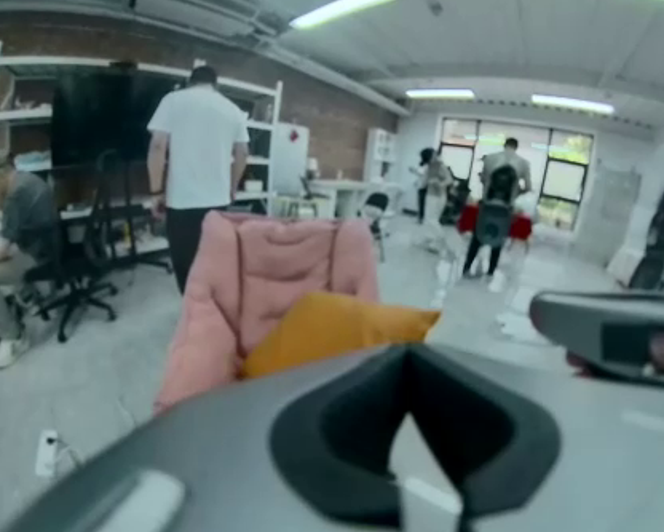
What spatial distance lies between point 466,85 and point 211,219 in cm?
472.6

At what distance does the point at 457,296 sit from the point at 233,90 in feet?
11.07

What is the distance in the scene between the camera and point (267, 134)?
9.385 feet

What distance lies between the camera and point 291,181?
3183 millimetres

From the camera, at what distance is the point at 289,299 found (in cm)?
93.6

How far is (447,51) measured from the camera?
87.33 inches

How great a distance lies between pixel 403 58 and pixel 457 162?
8.485 feet

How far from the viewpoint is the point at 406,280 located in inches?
94.10

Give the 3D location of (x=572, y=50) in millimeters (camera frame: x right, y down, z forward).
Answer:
(2488, -2370, 1086)

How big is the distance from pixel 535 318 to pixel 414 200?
5.67 metres

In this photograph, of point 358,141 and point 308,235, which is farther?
point 358,141

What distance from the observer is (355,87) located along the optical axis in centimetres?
360.1

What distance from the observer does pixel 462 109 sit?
3980mm

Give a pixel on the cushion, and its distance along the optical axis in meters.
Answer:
(331, 326), 0.623 meters

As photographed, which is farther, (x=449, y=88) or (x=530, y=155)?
(x=530, y=155)

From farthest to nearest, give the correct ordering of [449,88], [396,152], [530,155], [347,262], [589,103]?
[396,152]
[530,155]
[449,88]
[589,103]
[347,262]

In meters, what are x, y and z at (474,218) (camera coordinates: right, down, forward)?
(1.609, -0.523, 2.360)

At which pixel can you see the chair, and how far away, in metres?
[276,272], 0.942 metres

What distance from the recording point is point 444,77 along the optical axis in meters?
2.67
